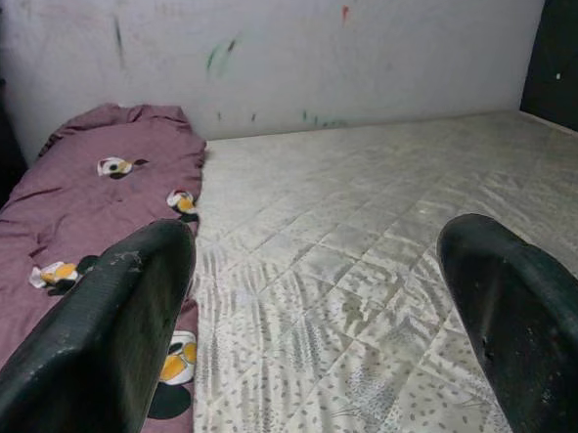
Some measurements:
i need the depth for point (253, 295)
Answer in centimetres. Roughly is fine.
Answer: 66 centimetres
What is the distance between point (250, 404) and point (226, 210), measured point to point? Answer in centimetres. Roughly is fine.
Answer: 50 centimetres
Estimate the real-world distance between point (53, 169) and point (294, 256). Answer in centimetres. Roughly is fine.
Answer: 70 centimetres
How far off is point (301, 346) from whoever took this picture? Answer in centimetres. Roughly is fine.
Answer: 56 centimetres
